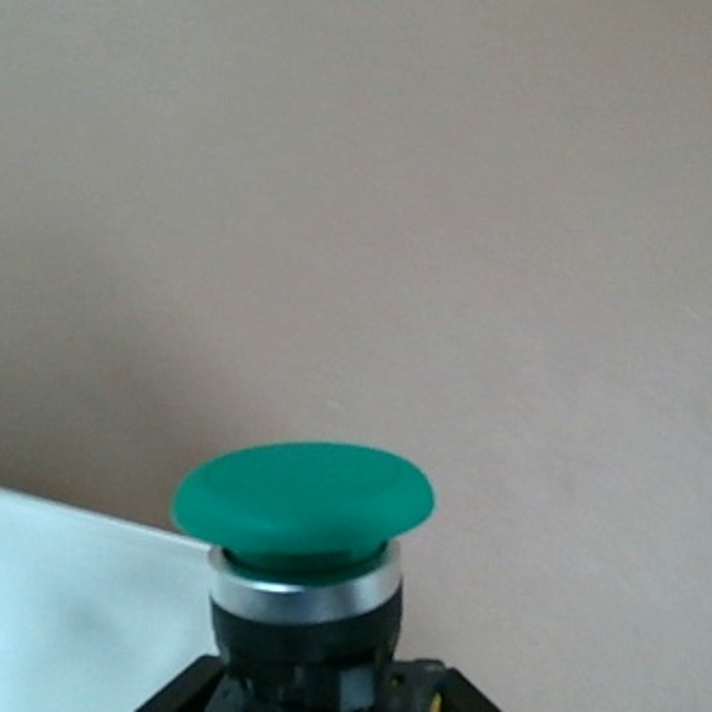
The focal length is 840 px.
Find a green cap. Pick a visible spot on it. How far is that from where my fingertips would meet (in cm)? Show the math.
Where the fingertips would meet: pixel (335, 695), depth: about 16.4 cm
Green cap: pixel (304, 497), depth: about 12.9 cm
Forward = object depth - fingertip depth = 12.9 - 16.4 = -3.5 cm
Right of the fingertips: about -0.3 cm
Down from the fingertips: about -4.3 cm
Distance = sqrt(forward^2 + right^2 + down^2) = sqrt((-3.5)^2 + (-0.3)^2 + (-4.3)^2) = 5.6 cm
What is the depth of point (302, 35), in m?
0.369
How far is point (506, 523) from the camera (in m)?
0.352
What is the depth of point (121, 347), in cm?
35.4
